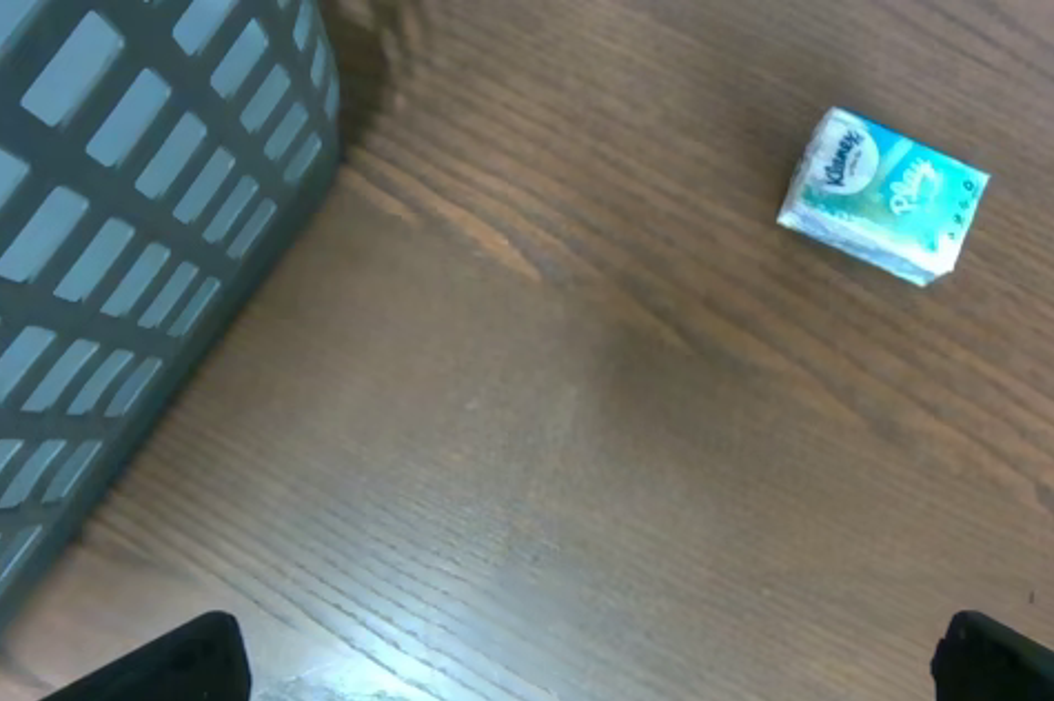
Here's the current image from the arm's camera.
> To hold on to the teal pack seen at (882, 200) for as long as possible while panning, which way should the camera go, right or left?
Right.
> Suppose I mirror this picture across its horizontal axis. Would the teal pack seen at (882, 200) then appear on the right or left?
Right.
> Were the photo reflected across its vertical midline, where would the grey basket seen at (103, 134) end up, right or left?
Right.
> To keep a napkin apart from the grey basket seen at (103, 134), which side of the photo, left or right, should it be placed on?
Right.
